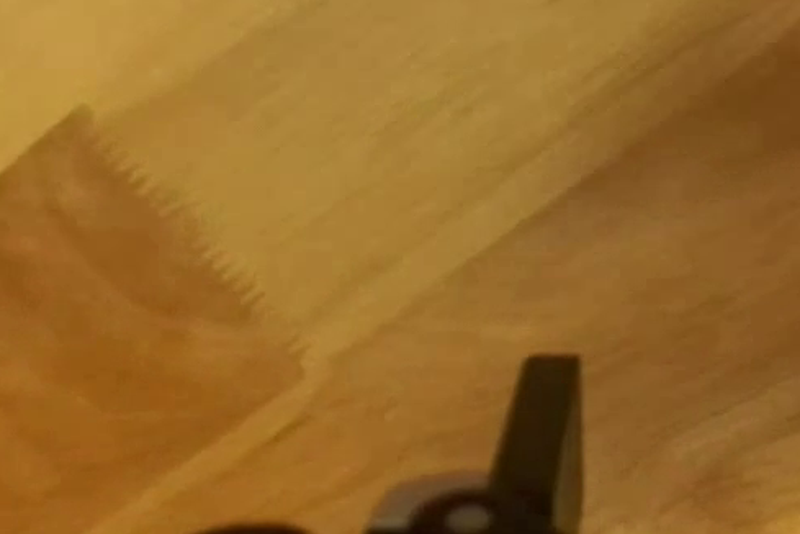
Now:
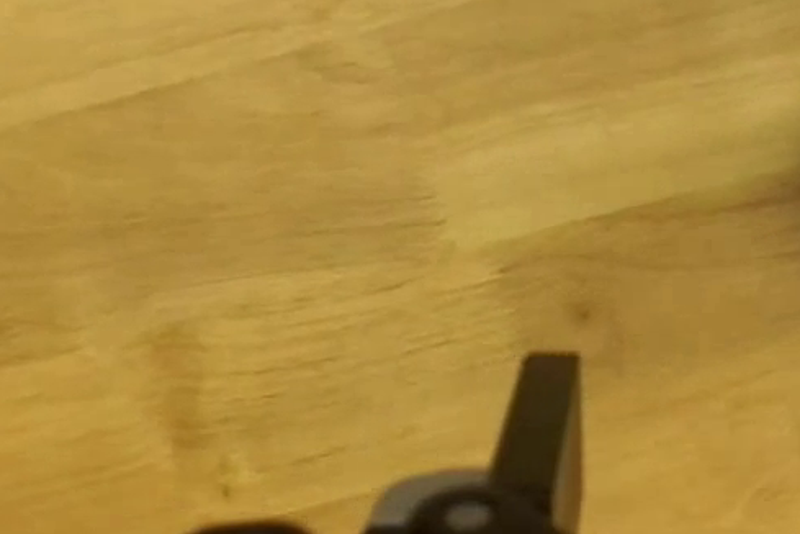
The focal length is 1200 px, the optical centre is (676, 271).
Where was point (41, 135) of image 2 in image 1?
[466, 287]
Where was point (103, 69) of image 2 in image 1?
[516, 172]
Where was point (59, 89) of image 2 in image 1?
[469, 220]
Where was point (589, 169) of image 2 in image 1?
out of view
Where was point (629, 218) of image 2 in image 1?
out of view
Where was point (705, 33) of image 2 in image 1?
out of view
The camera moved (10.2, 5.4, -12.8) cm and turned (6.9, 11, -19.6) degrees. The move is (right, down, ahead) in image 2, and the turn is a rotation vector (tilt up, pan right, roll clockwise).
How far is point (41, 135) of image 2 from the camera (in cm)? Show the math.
Match in image 1: (466, 287)
Lens distortion: small
Corrected for the turn = (466, 287) rotated by (-6.9, -11, 19.6) degrees = (202, 318)
Parallax in y = 318 - 135 = 183 px
Pixels from centre = 318 - 271 = 47 px
Depth = (focal length · move down - pixels from centre · move ahead) / parallax = (1200 · 5.4 - 47 · (-12.8)) / 183 = (6480 - (-601.6)) / 183 = 7081.6 / 183 = 38.7 cm
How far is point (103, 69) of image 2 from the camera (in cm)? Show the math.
Match in image 1: (516, 172)
Lens distortion: small
Corrected for the turn = (516, 172) rotated by (-6.9, -11, 19.6) degrees = (298, 223)
Parallax in x = 298 - 103 = 195 px
Pixels from centre = 298 - 676 = -378 px
Depth = (focal length · move right - pixels from centre · move ahead) / parallax = (1200 · 10.2 - (-378) · (-12.8)) / 195 = (12240 - 4838.4) / 195 = 7401.6 / 195 = 38.0 cm
